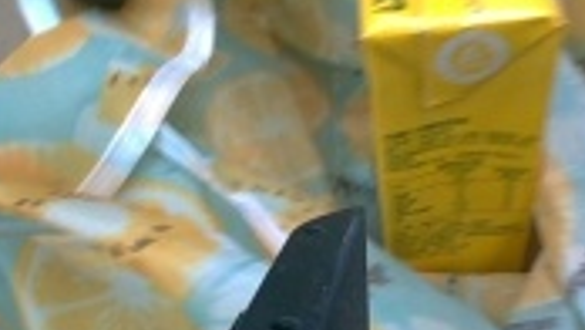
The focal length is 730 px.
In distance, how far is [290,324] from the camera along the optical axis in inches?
2.96

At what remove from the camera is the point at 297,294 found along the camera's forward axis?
0.265ft

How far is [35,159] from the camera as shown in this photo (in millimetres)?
188

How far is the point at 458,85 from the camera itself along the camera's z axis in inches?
6.10

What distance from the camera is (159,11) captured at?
21.1 cm

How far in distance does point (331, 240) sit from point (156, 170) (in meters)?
0.106

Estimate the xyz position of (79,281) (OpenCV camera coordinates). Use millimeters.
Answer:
(-48, 28, 184)

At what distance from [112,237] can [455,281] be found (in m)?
0.095

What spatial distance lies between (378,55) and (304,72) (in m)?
0.120

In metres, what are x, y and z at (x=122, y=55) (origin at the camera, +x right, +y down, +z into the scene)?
(-0.041, -0.027, 0.199)

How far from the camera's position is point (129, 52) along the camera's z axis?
7.89 inches

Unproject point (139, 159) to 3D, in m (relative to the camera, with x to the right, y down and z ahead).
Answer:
(-0.036, -0.001, 0.193)

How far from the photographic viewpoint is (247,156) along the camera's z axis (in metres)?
0.251

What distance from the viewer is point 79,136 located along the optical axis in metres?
0.191

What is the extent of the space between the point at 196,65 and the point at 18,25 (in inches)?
6.29

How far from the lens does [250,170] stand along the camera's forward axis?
24.7cm

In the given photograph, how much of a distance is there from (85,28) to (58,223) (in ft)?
0.174
